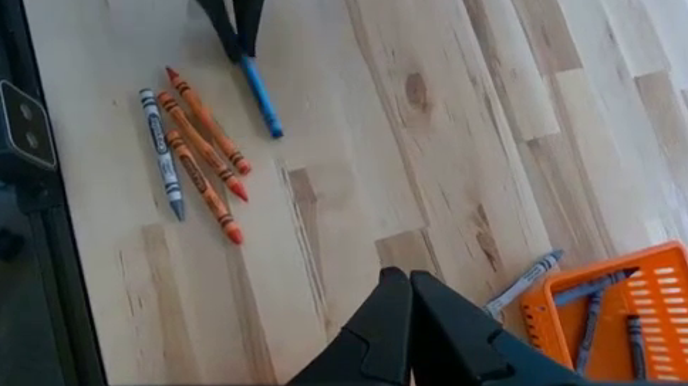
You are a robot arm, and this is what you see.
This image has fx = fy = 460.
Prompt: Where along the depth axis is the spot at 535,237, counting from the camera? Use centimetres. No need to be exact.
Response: 34 centimetres

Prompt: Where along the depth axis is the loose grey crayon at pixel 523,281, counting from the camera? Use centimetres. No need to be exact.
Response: 33 centimetres

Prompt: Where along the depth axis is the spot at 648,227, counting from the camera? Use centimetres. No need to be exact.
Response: 36 centimetres

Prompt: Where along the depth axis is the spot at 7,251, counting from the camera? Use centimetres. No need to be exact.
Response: 83 centimetres

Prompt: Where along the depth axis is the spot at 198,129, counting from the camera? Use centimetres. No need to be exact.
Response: 32 centimetres

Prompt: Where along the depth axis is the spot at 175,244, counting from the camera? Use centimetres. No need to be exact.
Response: 30 centimetres

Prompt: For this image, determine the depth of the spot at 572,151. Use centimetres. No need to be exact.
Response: 36 centimetres

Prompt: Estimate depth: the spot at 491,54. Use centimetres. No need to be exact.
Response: 37 centimetres

